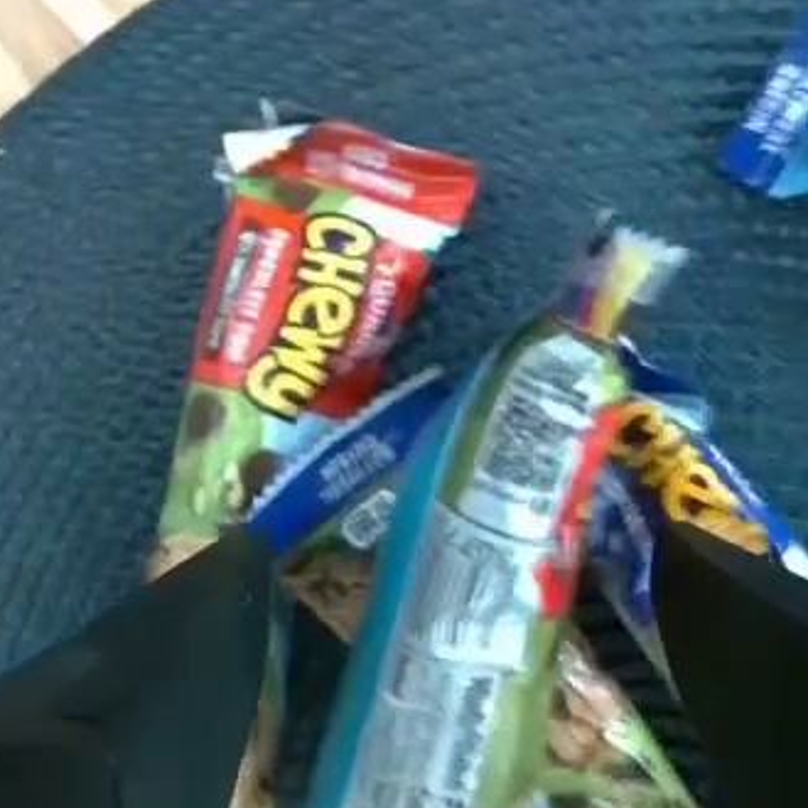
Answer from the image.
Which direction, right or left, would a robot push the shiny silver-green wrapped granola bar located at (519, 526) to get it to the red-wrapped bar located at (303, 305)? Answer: left
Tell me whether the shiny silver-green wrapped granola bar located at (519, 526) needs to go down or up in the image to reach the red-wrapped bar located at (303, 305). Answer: up
